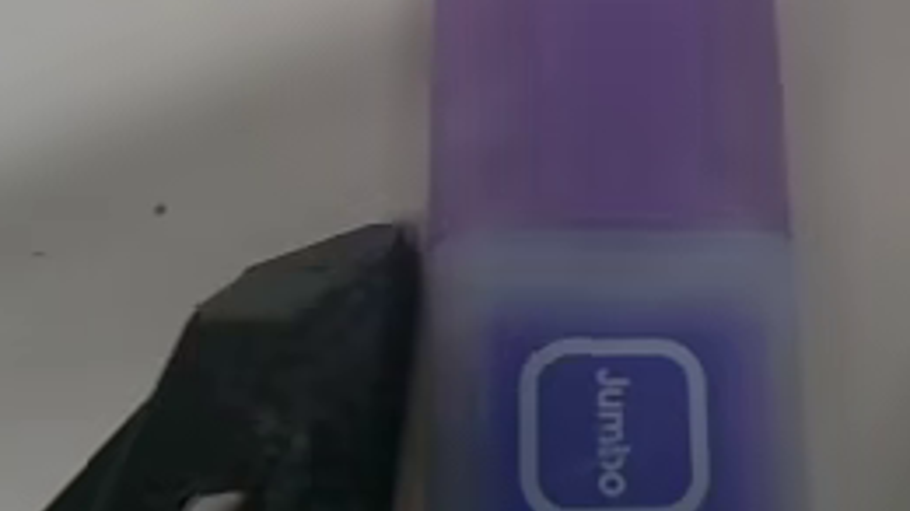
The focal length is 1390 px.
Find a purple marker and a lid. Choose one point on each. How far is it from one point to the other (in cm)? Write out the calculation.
Purple marker: at (614, 264), depth ≈ 9.2 cm
Lid: at (603, 96), depth ≈ 9.7 cm
Offset across the image ≈ 1.1 cm
Depth offset = 9.7 - 9.2 = 0.5 cm
Straight-line distance = √(offset across the image² + depth offset²) = √(1.1² + 0.5²) = 1.2 cm
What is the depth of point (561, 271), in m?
0.09
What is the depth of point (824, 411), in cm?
10.4
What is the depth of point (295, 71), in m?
0.11
